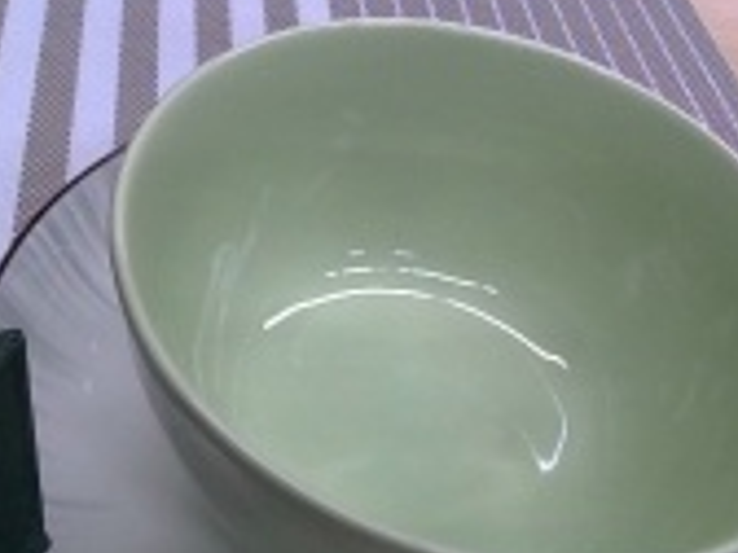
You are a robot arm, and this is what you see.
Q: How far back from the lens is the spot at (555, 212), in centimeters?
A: 20.9
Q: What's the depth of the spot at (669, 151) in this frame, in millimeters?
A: 193
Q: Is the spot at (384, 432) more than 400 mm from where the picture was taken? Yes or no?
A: No.
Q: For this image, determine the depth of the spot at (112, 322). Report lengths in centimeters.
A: 20.5
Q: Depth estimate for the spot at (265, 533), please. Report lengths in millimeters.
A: 137
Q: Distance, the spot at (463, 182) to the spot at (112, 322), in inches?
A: 3.2
